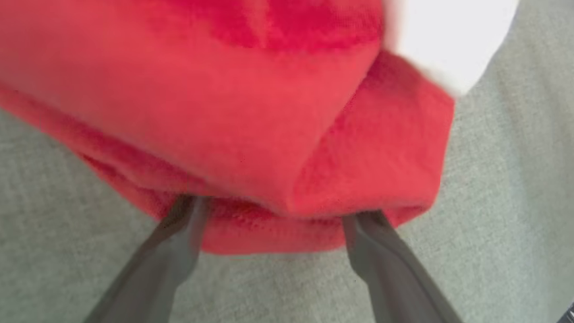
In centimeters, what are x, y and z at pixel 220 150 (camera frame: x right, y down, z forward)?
(-1.5, -0.2, 7.0)

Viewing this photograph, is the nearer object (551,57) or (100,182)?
(100,182)

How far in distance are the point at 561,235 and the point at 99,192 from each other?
8.00 inches

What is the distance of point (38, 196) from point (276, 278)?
0.216ft

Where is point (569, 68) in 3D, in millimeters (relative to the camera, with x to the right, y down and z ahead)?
(178, -58, 203)

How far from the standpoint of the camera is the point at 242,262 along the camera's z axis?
0.304ft

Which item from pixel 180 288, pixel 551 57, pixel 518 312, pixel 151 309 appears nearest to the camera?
pixel 151 309

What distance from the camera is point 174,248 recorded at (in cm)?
7.2

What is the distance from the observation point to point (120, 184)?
0.261 feet

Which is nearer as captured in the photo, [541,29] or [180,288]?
[180,288]

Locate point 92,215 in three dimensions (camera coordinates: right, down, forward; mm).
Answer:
(-48, 13, 77)

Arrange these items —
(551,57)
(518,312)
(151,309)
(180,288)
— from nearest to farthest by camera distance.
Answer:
(151,309), (180,288), (518,312), (551,57)

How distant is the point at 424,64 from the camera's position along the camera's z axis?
76 millimetres

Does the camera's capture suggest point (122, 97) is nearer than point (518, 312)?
Yes

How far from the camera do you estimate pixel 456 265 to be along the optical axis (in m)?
0.128

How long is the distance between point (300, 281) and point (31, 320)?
0.069m

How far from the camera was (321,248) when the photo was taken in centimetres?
10.2

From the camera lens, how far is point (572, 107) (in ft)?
0.636

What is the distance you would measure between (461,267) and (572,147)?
0.118 m

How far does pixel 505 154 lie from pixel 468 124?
0.087 feet

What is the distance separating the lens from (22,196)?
0.233 feet

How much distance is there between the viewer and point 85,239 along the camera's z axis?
7.5 cm

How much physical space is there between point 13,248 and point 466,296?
0.482 ft
